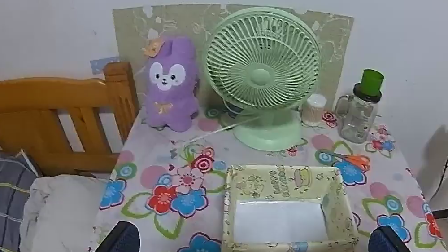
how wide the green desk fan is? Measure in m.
0.207 m
